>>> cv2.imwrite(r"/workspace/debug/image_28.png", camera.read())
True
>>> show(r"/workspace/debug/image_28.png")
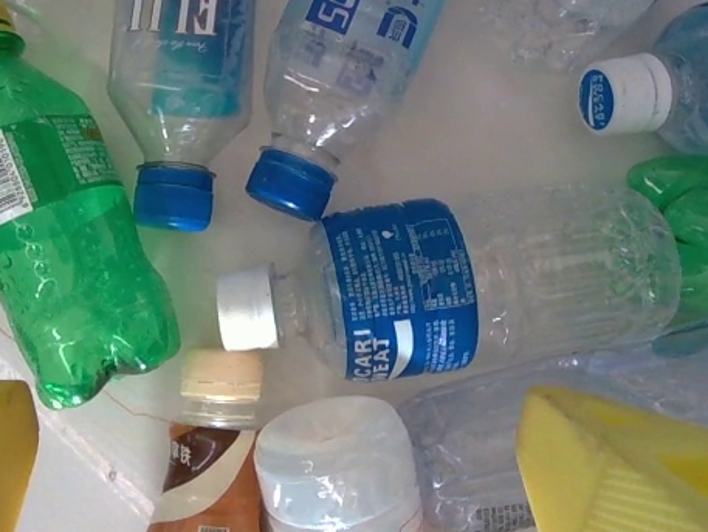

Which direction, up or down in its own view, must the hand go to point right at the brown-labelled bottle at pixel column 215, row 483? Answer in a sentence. Shift down, then it points at the brown-labelled bottle at pixel column 215, row 483.
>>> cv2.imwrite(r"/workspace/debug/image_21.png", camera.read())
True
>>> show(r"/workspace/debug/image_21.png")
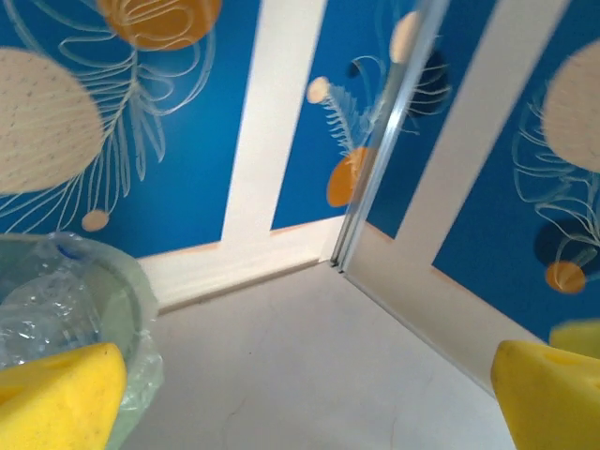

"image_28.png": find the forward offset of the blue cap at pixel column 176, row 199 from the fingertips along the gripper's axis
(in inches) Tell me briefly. 5.3 in ahead.
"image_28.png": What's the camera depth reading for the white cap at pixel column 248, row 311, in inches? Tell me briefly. Close to 8.5 in.
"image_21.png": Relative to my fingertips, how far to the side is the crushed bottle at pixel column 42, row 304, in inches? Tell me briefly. About 8.1 in to the left.
